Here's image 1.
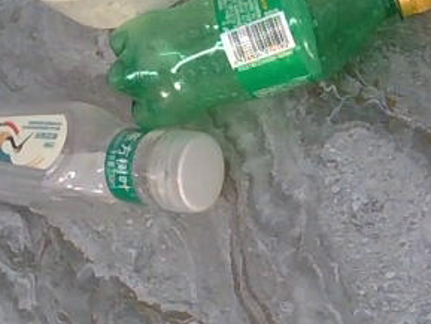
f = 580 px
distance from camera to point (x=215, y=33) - 27 cm
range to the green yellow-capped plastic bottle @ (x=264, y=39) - 26 cm
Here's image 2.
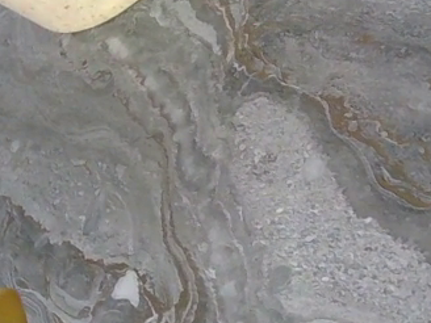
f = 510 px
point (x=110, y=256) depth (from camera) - 32 cm
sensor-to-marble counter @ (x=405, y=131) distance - 23 cm
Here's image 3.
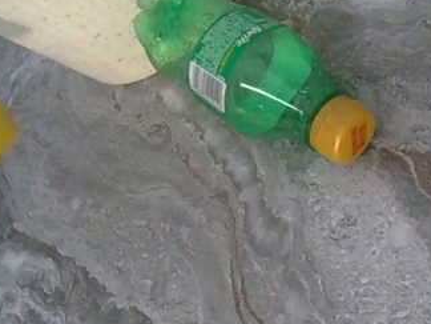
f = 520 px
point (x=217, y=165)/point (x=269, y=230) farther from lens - point (x=217, y=165)
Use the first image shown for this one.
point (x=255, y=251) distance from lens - 29 cm
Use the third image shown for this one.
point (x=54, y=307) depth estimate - 38 cm
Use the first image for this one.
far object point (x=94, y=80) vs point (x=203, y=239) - point (x=94, y=80)
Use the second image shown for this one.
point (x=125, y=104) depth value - 36 cm
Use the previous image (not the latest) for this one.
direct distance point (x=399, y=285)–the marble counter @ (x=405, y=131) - 7 cm
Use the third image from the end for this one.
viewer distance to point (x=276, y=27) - 25 cm
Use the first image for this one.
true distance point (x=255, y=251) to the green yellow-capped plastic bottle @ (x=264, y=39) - 10 cm
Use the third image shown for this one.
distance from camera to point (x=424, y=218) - 22 cm
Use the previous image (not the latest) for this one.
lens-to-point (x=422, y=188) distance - 22 cm
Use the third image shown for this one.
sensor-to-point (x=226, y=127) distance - 33 cm
